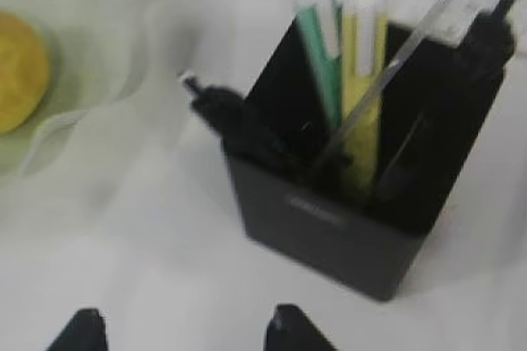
The lateral shift required before the jaws line up with the pen holder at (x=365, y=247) is 6.8 centimeters to the right.
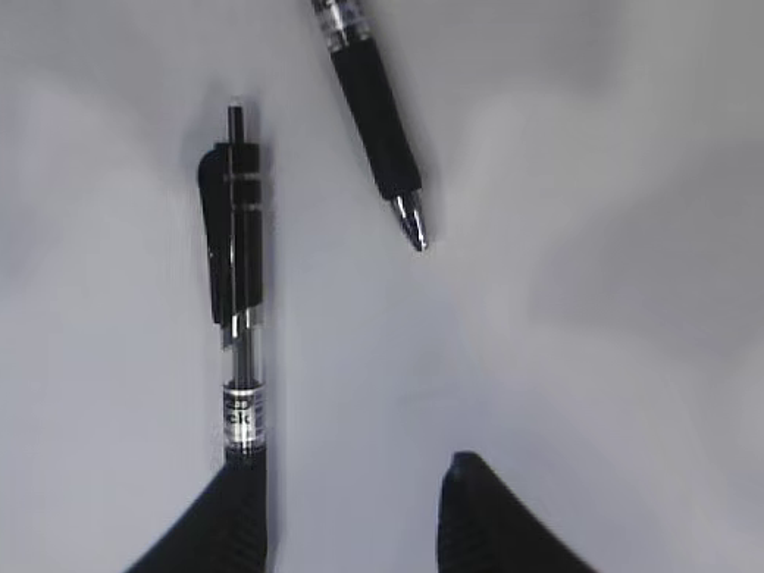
The lateral shift required before the jaws line up with the black pen at (x=356, y=58) is 0.4 centimeters to the right.
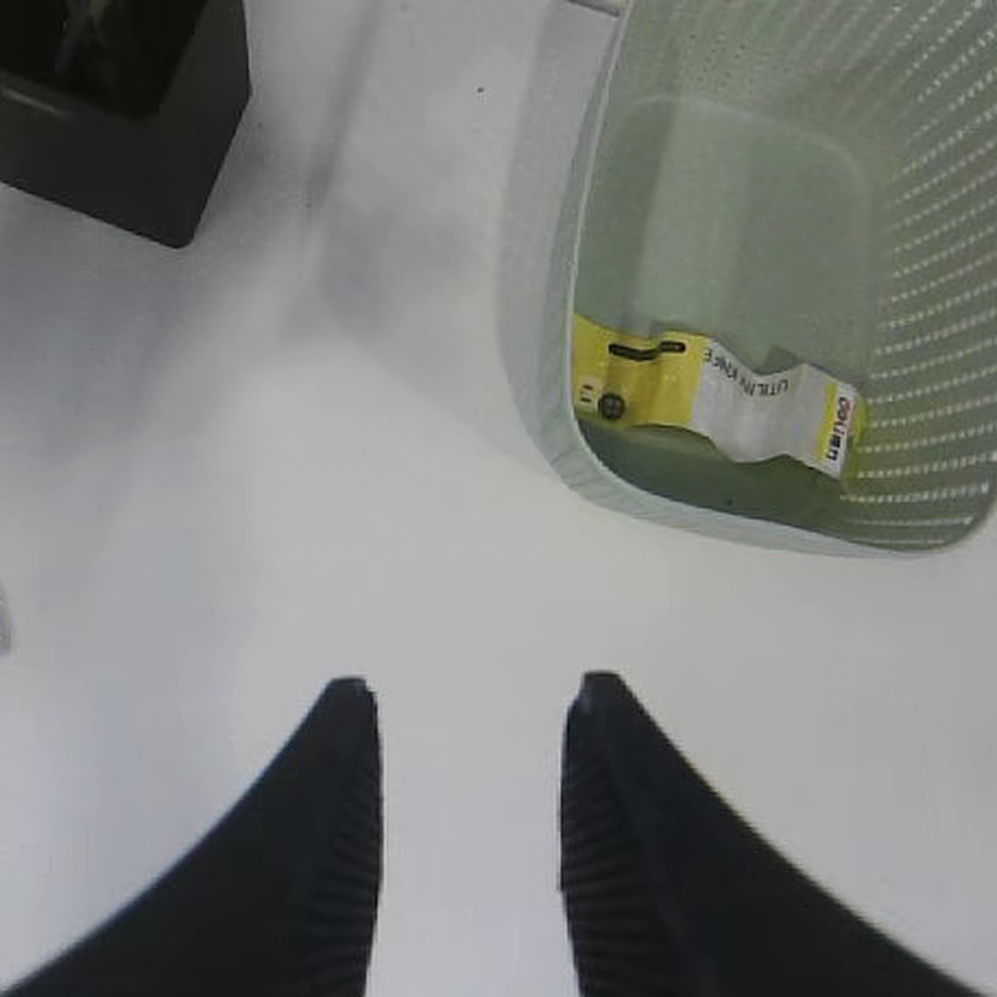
The lateral shift required before the jaws line up with the basket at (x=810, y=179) is 15.1 centimeters to the right.
